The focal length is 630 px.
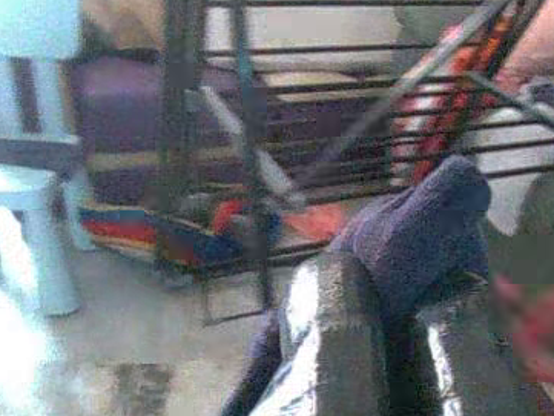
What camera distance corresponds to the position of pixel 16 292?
128.6 cm

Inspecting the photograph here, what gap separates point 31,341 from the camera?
1.16 m

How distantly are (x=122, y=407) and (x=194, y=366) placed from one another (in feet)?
0.47

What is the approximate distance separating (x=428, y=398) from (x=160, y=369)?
1094mm

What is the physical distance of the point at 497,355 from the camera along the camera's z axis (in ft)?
0.21

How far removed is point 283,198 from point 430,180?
0.56 meters

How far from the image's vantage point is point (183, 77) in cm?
88.8

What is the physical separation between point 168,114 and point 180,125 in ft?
0.08

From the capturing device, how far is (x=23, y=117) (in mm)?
1287

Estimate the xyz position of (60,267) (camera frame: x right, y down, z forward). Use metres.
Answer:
(-0.396, 0.113, 1.193)

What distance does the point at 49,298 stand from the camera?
1.21 m

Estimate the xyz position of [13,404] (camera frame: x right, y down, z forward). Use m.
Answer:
(-0.425, 0.319, 1.034)

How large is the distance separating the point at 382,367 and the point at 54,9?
1.26 m

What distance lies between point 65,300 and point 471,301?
1.23 m

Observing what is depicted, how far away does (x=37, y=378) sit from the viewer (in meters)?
1.09

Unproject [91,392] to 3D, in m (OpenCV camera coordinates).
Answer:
(-0.308, 0.309, 1.057)

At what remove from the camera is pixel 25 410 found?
102.1 centimetres

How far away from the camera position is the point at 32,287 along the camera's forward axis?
1.30 m
